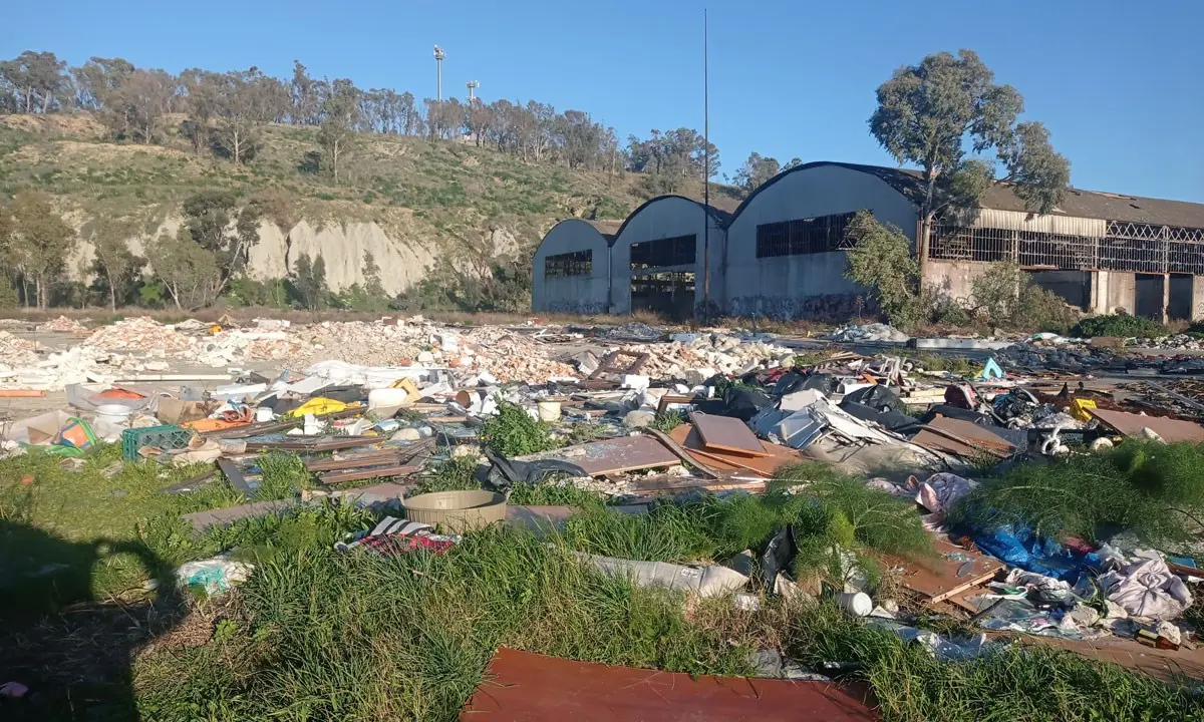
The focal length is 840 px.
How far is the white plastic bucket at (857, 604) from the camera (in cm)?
436.3
